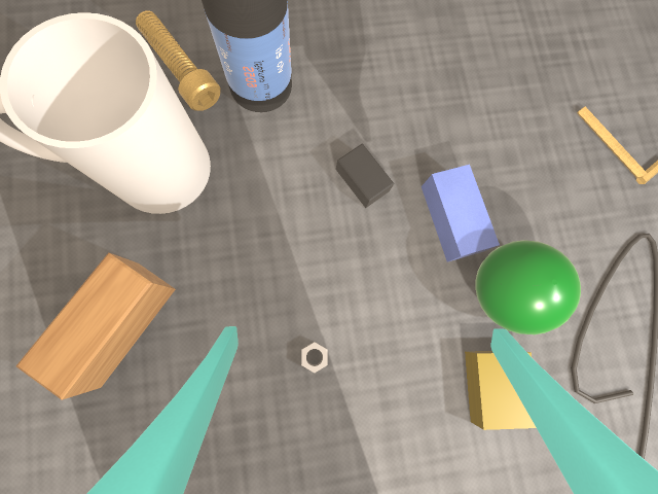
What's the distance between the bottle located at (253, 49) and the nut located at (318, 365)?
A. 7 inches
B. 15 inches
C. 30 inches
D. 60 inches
A
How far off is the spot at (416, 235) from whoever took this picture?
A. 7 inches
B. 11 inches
B
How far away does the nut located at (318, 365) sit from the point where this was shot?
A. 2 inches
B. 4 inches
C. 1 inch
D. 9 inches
D
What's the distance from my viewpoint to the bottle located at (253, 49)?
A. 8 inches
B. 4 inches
A
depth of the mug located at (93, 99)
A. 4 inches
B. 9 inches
B
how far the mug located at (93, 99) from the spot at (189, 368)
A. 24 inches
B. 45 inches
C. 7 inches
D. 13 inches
C
